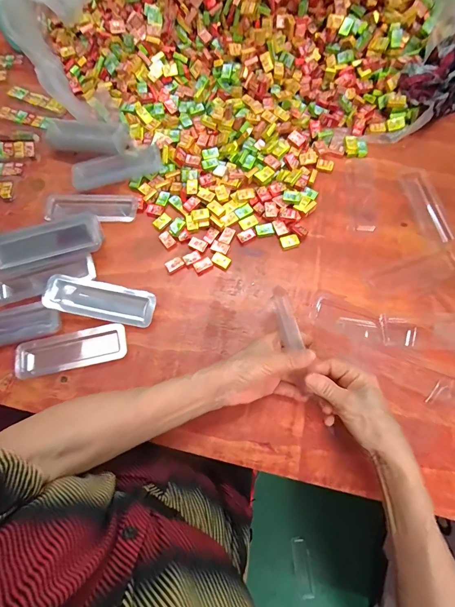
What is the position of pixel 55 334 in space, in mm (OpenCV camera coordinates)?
(-228, 41, 416)

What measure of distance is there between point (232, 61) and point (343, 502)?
3.576 feet

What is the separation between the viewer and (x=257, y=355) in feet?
1.118

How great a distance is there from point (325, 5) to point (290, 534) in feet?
4.051

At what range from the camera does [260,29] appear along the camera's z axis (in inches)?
20.53

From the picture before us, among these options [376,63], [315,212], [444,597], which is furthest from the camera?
[376,63]

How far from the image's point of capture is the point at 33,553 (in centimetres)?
20.7

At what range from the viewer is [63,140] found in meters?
0.511

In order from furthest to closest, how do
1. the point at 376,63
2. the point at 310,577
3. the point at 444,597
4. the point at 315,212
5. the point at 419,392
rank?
the point at 310,577, the point at 376,63, the point at 315,212, the point at 419,392, the point at 444,597

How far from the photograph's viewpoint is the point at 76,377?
1.323 feet

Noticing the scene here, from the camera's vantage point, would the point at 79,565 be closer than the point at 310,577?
Yes

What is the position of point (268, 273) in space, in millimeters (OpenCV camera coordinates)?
(59, -43, 445)

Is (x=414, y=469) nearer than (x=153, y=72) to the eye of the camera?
Yes

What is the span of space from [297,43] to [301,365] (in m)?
0.550

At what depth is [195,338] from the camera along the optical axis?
417mm

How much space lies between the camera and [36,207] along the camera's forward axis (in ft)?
1.667

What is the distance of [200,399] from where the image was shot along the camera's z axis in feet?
1.084

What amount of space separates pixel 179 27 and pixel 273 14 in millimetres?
164

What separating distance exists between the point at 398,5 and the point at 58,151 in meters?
0.597

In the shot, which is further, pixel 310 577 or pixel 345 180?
pixel 310 577

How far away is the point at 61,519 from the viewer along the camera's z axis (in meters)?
0.239

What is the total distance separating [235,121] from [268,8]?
0.198m

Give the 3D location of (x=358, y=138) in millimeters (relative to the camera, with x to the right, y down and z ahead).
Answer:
(210, -266, 504)
